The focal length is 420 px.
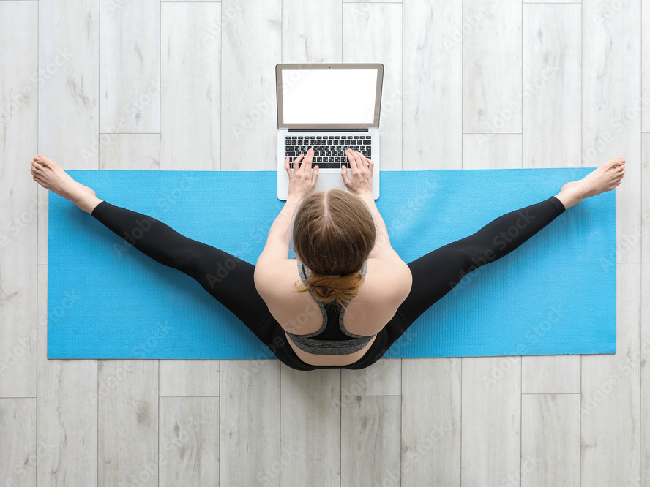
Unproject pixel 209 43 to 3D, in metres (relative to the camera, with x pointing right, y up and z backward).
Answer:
(-0.40, 0.69, -1.45)

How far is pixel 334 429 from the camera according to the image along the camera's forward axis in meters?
1.45

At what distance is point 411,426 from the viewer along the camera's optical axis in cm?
146

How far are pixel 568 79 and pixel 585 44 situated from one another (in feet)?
0.45

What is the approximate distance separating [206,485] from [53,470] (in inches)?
20.4

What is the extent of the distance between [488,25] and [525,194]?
0.61m

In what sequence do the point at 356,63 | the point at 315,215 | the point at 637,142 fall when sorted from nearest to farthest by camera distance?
the point at 315,215 → the point at 356,63 → the point at 637,142

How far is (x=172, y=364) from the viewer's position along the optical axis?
143 cm

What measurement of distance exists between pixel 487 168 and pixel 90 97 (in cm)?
141

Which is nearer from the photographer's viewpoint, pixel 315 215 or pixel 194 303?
pixel 315 215

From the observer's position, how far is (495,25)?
149 cm

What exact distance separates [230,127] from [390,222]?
646 millimetres

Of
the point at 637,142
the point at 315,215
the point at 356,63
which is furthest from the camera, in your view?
the point at 637,142

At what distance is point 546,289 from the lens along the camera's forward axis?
1475 millimetres

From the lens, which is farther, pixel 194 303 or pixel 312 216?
pixel 194 303

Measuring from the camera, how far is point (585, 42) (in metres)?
1.51

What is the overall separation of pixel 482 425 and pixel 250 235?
1.03 metres

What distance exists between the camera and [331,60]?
1.46 meters

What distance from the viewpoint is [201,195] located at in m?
1.44

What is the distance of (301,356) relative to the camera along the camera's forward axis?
1204 mm

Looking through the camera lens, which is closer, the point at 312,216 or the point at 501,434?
the point at 312,216

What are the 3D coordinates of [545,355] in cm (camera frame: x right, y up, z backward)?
(76, -39, -148)

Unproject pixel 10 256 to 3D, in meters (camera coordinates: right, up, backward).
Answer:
(-1.09, -0.04, -1.43)
